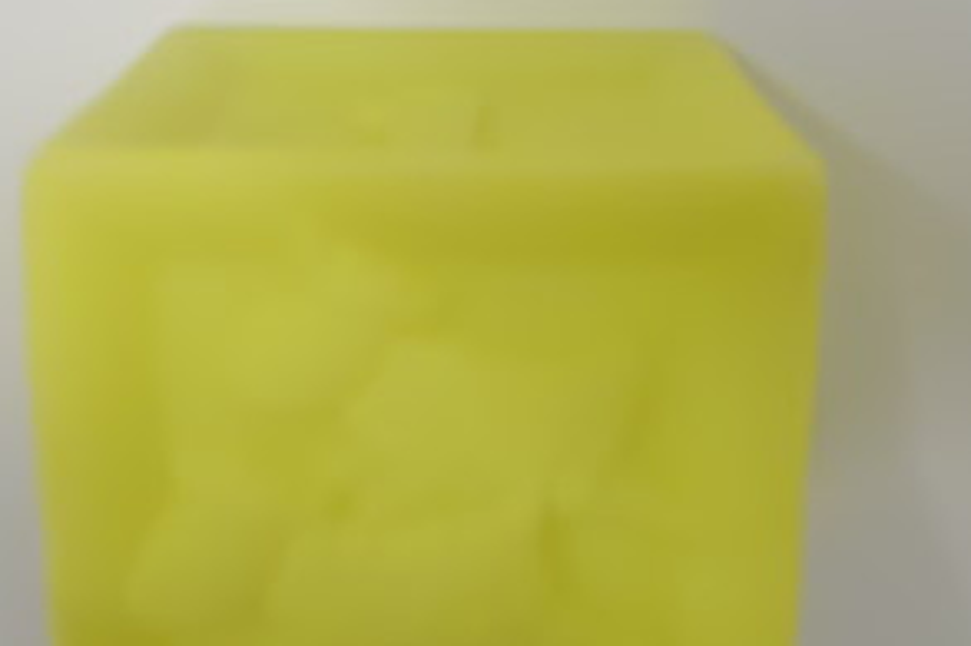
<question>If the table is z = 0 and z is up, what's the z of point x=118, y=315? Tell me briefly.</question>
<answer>Point x=118, y=315 is 2.0 in above the table.</answer>
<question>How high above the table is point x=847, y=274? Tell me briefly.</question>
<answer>Relative to the table, the height of point x=847, y=274 is 0.0 in.</answer>
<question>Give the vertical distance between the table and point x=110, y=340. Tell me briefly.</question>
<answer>Measured up from the table, point x=110, y=340 is at 2.0 in.</answer>
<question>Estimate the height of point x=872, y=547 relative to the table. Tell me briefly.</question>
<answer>Measured up from the table, point x=872, y=547 is at 0.0 in.</answer>
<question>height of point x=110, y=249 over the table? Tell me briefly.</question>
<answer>Relative to the table, the height of point x=110, y=249 is 2.0 in.</answer>
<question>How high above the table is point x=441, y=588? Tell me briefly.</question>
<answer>Measured up from the table, point x=441, y=588 is at 2.0 in.</answer>
